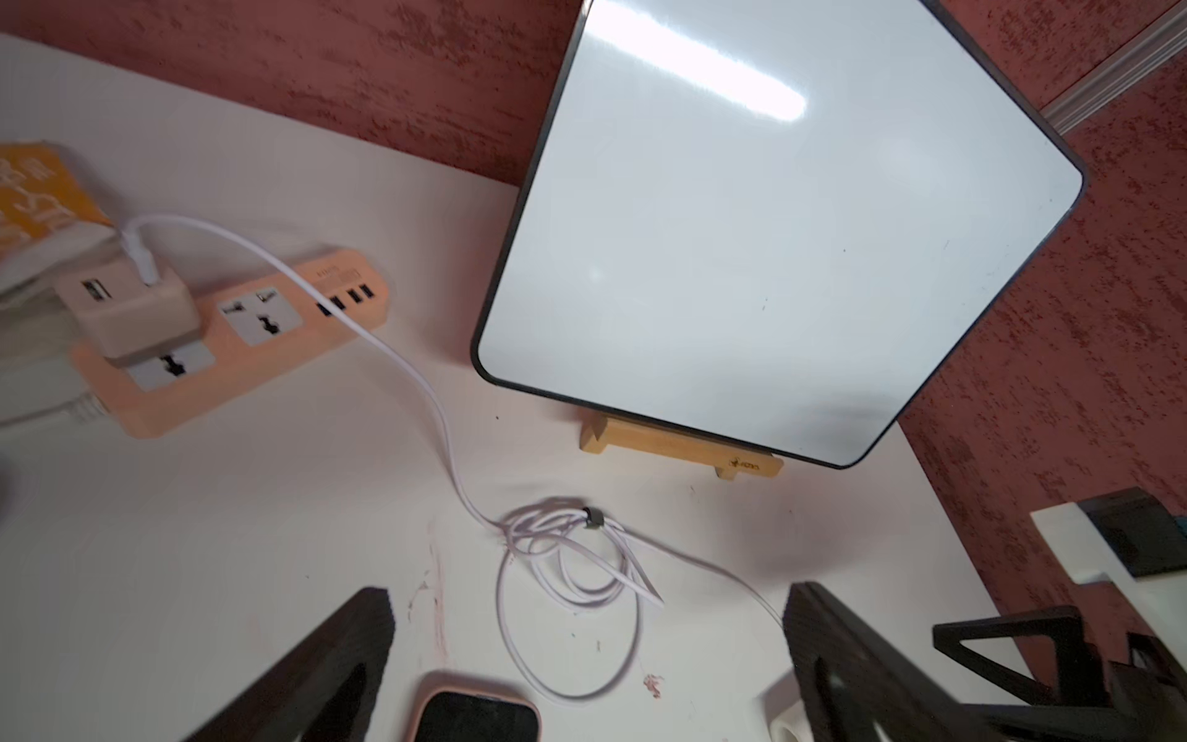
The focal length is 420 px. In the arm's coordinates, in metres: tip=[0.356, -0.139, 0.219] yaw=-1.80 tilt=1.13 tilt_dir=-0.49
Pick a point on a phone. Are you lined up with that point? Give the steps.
Phone: at (459, 715)
Where the gripper would land if it went straight down: (422, 647)
Gap right in the image ≈ 0.025 m
Gap up in the image ≈ -0.030 m
Image right, in the arm's axes = (cos(yaw), sin(yaw)) = (cos(-1.80), sin(-1.80)) = (-0.227, -0.974)
Image up, in the arm's axes = (-sin(yaw), cos(yaw)) = (0.974, -0.227)
Move = gap right × image right + gap up × image up = 0.025 × (-0.227, -0.974) + (-0.030) × (0.974, -0.227) = (-0.035, -0.018) m
Goal = tip + move = (0.356, -0.139) + (-0.035, -0.018) = (0.321, -0.157) m
Length of the move = √((-0.035)² + (-0.018)²) = 0.039 m
Lined up (within 0.02 m)? 0.039 ≥ 0.02, so no
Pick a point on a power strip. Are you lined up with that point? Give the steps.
Power strip: at (266, 328)
Where the gripper would land if it went straight down: (422, 647)
Gap right in the image ≈ -0.134 m
Gap up in the image ≈ 0.156 m
Image right, in the arm's axes = (cos(yaw), sin(yaw)) = (cos(-1.80), sin(-1.80)) = (-0.227, -0.974)
Image up, in the arm's axes = (-sin(yaw), cos(yaw)) = (0.974, -0.227)
Move = gap right × image right + gap up × image up = -0.134 × (-0.227, -0.974) + 0.156 × (0.974, -0.227) = (0.182, 0.095) m
Goal = tip + move = (0.356, -0.139) + (0.182, 0.095) = (0.538, -0.044) m
Length of the move = √(0.182² + 0.095²) = 0.205 m
Lined up (within 0.02 m)? 0.205 ≥ 0.02, so no
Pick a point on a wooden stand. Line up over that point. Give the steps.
Wooden stand: at (612, 431)
Where the gripper would land if it went straight down: (422, 647)
Gap right in the image ≈ 0.103 m
Gap up in the image ≈ 0.132 m
Image right, in the arm's axes = (cos(yaw), sin(yaw)) = (cos(-1.80), sin(-1.80)) = (-0.227, -0.974)
Image up, in the arm's axes = (-sin(yaw), cos(yaw)) = (0.974, -0.227)
Move = gap right × image right + gap up × image up = 0.103 × (-0.227, -0.974) + 0.132 × (0.974, -0.227) = (0.105, -0.130) m
Goal = tip + move = (0.356, -0.139) + (0.105, -0.130) = (0.461, -0.269) m
Length of the move = √(0.105² + (-0.130)²) = 0.167 m
Lined up before moving (within 0.02 m)? 0.167 ≥ 0.02, so no
